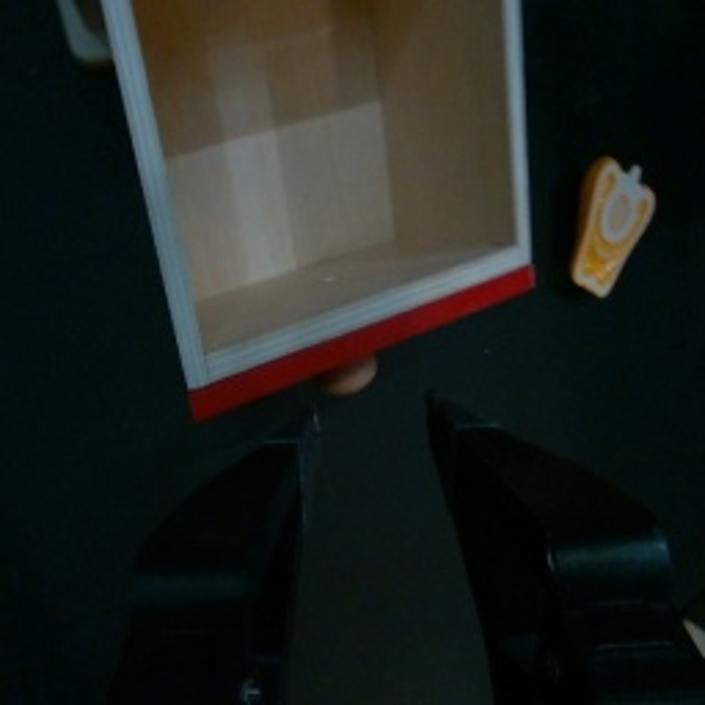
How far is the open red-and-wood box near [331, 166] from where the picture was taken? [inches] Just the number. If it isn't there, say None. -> 8.4
